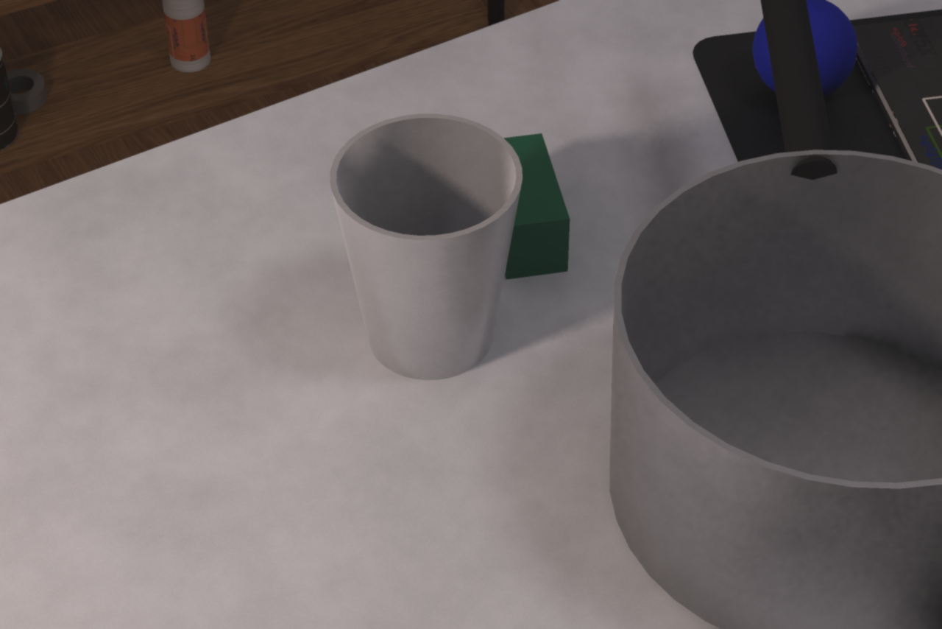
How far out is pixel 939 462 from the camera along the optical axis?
925mm

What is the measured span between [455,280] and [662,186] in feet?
0.65

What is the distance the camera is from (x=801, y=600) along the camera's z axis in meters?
0.83

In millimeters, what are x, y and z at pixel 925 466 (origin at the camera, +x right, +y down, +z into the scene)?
(208, 70, 924)

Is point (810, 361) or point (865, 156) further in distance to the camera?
point (810, 361)

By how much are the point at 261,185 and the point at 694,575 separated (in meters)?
0.35

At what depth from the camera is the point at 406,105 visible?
111.9 cm

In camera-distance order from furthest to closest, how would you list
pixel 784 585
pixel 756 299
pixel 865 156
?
1. pixel 756 299
2. pixel 865 156
3. pixel 784 585

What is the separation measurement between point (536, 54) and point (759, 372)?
0.900 feet

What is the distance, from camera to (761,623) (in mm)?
848

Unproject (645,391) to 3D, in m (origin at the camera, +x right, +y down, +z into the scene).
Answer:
(0.070, 0.031, 0.813)

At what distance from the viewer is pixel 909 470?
0.92 m

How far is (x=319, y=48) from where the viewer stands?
89.24 inches

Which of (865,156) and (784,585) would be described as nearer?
(784,585)

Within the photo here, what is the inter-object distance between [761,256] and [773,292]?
26mm

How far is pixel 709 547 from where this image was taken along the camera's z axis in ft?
2.73

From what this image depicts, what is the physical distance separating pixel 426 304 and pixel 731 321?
15.4 cm

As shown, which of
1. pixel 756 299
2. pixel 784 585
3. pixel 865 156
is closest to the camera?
pixel 784 585

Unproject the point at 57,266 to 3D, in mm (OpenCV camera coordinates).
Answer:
(-211, -25, 1029)

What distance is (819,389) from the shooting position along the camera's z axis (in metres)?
0.96

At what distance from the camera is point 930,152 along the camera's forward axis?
3.512 ft

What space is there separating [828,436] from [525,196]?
7.68 inches

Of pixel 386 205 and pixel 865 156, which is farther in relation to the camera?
pixel 386 205
